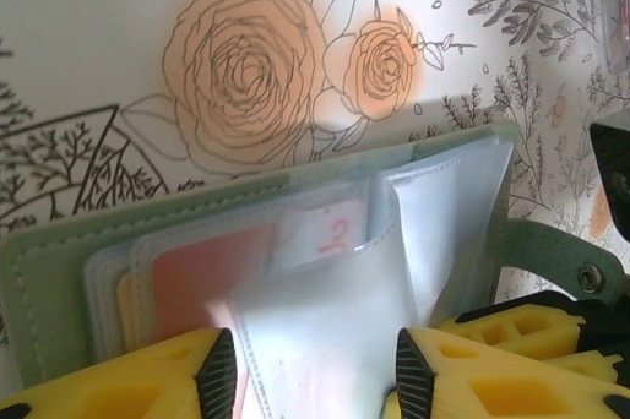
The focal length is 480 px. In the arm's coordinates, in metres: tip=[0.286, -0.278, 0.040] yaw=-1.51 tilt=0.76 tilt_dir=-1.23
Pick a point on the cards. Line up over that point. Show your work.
Cards: at (197, 266)
Spot straight below the gripper: (251, 308)
Offset right in the picture ≈ -0.012 m
Offset up in the picture ≈ 0.014 m
Picture right, in the arm's axes = (cos(yaw), sin(yaw)) = (cos(-1.51), sin(-1.51)) = (0.061, -0.998)
Picture up, in the arm's axes = (-sin(yaw), cos(yaw)) = (0.998, 0.061)
Move = offset right · picture right + offset up · picture up = -0.012 · (0.061, -0.998) + 0.014 · (0.998, 0.061) = (0.013, 0.013) m
New position = tip + move = (0.286, -0.278) + (0.013, 0.013) = (0.299, -0.265) m
Distance to move = √(0.013² + 0.013²) = 0.018 m
Already lined up (within 0.02 m)? 0.018 < 0.02, so yes
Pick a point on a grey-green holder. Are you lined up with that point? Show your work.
Grey-green holder: at (45, 266)
Spot straight below the gripper: (251, 308)
Offset right in the picture ≈ -0.039 m
Offset up in the picture ≈ 0.022 m
Picture right, in the arm's axes = (cos(yaw), sin(yaw)) = (cos(-1.51), sin(-1.51)) = (0.061, -0.998)
Picture up, in the arm's axes = (-sin(yaw), cos(yaw)) = (0.998, 0.061)
Move = offset right · picture right + offset up · picture up = -0.039 · (0.061, -0.998) + 0.022 · (0.998, 0.061) = (0.020, 0.040) m
New position = tip + move = (0.286, -0.278) + (0.020, 0.040) = (0.306, -0.238) m
Distance to move = √(0.020² + 0.040²) = 0.045 m
Lined up (within 0.02 m)? 0.045 ≥ 0.02, so no
